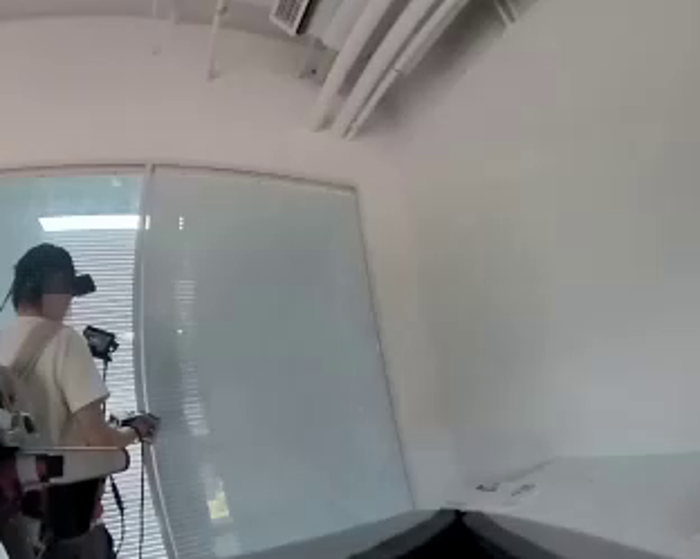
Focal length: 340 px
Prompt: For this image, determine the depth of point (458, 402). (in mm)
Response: 1486

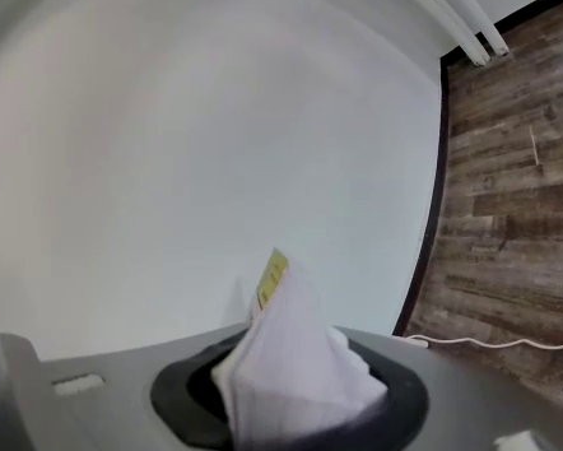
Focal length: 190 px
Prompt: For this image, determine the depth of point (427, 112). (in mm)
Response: 785

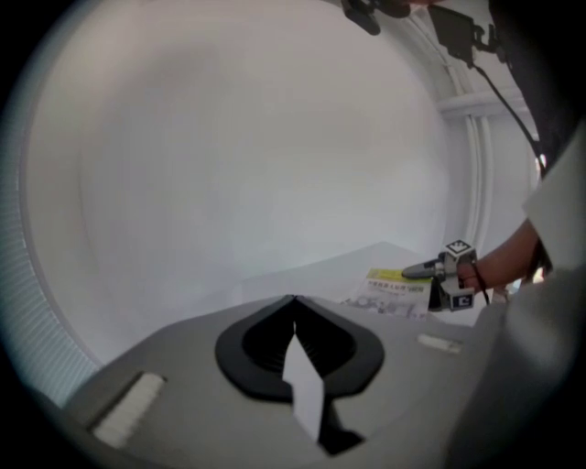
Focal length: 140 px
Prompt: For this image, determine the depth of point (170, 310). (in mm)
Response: 472

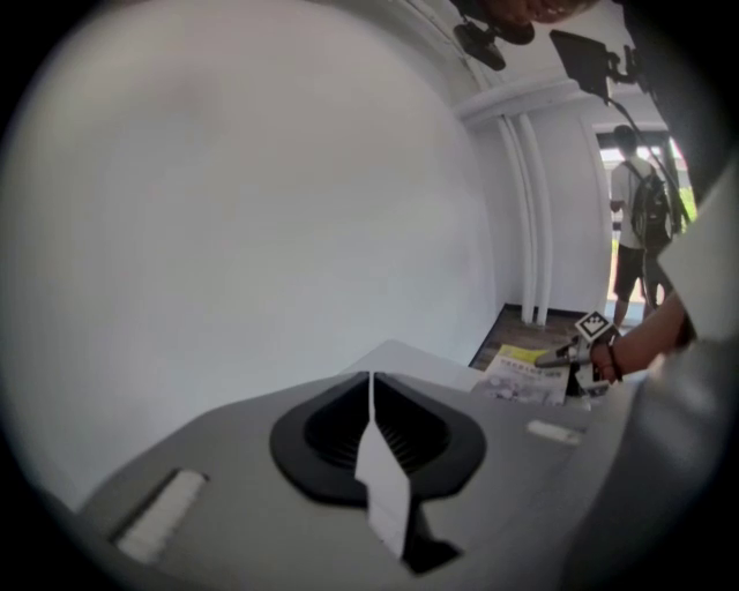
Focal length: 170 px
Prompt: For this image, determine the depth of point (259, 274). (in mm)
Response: 367

